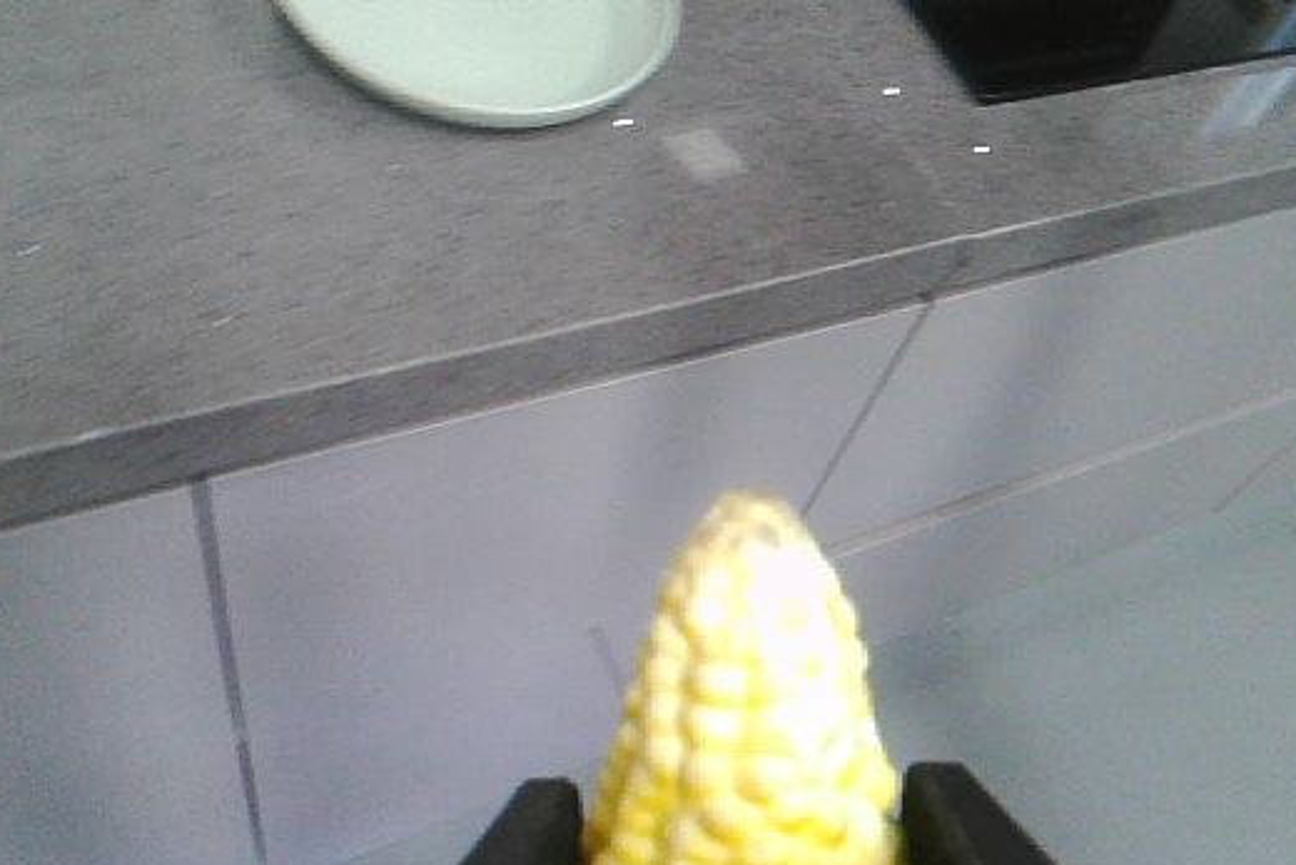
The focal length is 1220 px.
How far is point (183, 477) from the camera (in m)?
0.497
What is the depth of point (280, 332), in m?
0.496
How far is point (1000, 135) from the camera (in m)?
0.680
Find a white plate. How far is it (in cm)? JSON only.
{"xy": [499, 63], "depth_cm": 59.9}
